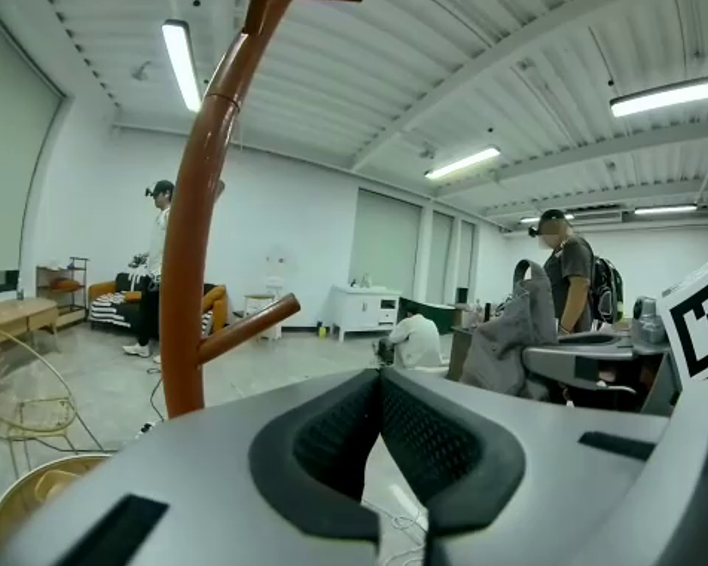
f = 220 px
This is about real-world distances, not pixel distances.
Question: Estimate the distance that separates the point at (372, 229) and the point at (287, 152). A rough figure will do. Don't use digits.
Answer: Seven feet

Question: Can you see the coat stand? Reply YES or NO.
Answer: YES

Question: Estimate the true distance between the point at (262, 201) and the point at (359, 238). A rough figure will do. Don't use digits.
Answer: Seven feet

